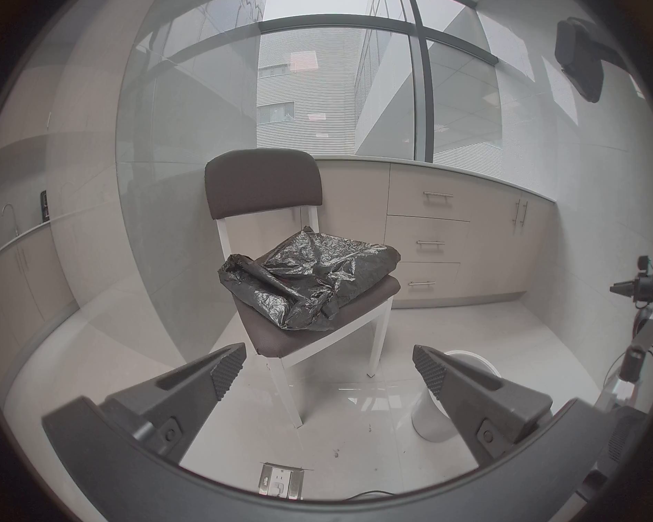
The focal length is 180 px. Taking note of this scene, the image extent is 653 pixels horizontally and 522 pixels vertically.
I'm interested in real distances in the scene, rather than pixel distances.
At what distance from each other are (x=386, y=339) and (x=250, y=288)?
28.09 inches

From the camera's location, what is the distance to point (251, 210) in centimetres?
51.9

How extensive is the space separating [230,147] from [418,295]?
131.3 cm

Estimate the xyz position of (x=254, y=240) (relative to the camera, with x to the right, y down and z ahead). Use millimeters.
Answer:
(-348, -100, 822)

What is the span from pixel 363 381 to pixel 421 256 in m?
0.617

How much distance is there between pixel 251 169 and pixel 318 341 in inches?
19.72

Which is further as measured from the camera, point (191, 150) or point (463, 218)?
point (463, 218)

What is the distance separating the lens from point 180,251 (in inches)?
21.71

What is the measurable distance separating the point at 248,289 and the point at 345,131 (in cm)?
122.7

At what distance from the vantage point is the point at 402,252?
2.665ft

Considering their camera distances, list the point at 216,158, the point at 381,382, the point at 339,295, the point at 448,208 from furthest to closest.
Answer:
1. the point at 448,208
2. the point at 381,382
3. the point at 216,158
4. the point at 339,295

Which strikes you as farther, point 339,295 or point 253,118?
point 253,118

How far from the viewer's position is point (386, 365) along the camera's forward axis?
667mm

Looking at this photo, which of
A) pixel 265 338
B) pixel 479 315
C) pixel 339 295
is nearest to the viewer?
pixel 265 338

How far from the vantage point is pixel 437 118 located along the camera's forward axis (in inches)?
36.66

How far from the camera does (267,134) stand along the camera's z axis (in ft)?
3.458

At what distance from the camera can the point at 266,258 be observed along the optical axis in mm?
511

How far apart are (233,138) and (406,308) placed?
142.0cm

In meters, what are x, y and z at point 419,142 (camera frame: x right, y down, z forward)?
(0.644, -0.822, 1.012)

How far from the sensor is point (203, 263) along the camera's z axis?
0.689 metres

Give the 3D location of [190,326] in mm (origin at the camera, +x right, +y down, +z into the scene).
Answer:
(-546, 264, 586)

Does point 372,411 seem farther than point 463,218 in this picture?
No

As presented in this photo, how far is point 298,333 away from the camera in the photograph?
28.1 centimetres
